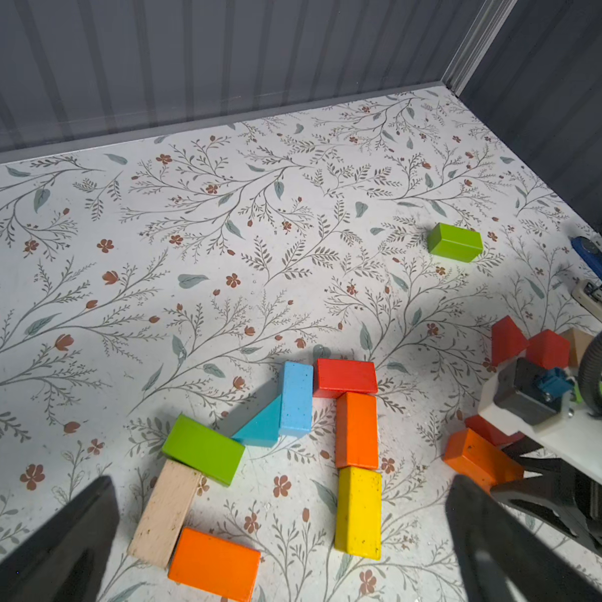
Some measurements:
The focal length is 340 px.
Give your best guess for how wide the tan brick is. A rough figure will do.
about 3 centimeters
closest to cam between the tabletop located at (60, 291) and the tan brick?
the tan brick
